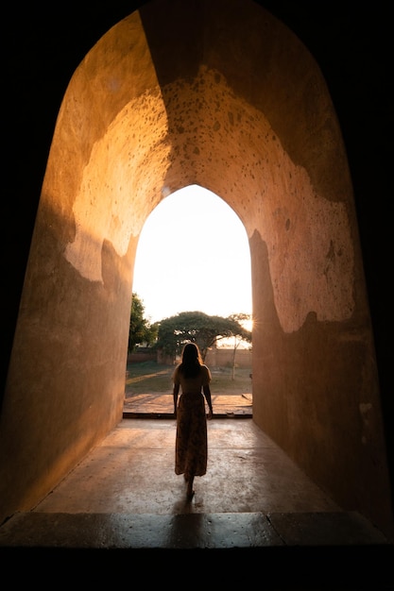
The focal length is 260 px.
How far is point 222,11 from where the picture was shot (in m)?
2.83

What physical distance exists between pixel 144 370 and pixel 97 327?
2431cm

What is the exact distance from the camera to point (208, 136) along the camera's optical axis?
15.3 feet

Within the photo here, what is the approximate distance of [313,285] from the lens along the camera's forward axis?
2.88m

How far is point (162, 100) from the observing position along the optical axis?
147 inches

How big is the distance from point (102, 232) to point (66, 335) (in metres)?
1.58

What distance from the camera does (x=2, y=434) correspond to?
1.83m

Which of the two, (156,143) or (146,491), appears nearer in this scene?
(146,491)

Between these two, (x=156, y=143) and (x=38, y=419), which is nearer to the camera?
(x=38, y=419)

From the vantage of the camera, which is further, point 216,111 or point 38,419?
point 216,111

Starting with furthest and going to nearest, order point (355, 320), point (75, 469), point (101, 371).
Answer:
point (101, 371) > point (75, 469) > point (355, 320)

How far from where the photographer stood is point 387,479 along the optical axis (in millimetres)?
1733

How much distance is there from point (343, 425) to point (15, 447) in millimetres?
2686

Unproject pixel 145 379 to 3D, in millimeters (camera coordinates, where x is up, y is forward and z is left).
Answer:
(-6367, 19406, 3841)

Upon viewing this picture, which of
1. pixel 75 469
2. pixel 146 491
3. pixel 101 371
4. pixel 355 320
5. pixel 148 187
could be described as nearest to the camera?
pixel 355 320

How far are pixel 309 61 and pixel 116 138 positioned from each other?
2353 millimetres

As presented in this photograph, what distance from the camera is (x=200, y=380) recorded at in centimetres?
276

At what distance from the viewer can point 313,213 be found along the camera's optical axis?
285 cm

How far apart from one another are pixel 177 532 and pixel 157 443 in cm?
229

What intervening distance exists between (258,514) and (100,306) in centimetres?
303

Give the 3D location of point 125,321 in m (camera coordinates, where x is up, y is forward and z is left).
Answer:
(-0.54, 5.36, 1.49)

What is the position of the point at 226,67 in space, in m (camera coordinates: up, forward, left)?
(2.95, 3.33, -0.38)

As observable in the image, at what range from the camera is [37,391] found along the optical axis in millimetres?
2250
